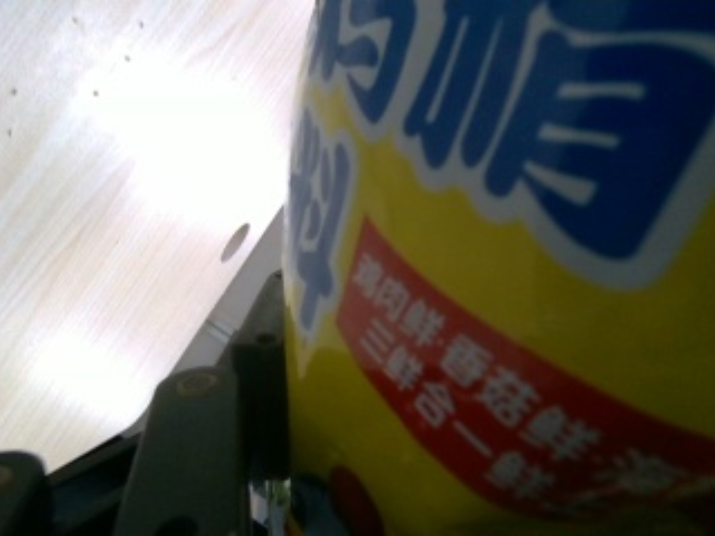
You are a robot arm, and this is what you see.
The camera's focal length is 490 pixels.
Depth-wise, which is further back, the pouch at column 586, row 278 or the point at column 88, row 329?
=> the point at column 88, row 329
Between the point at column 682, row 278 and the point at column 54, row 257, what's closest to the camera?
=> the point at column 682, row 278
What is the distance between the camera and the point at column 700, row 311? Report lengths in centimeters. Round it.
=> 4 centimetres
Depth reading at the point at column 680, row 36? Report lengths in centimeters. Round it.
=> 4 centimetres
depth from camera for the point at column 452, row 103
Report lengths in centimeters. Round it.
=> 5 centimetres
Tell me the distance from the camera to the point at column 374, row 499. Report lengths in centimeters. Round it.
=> 7 centimetres
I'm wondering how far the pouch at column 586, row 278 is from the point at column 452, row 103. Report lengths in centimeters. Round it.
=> 2 centimetres
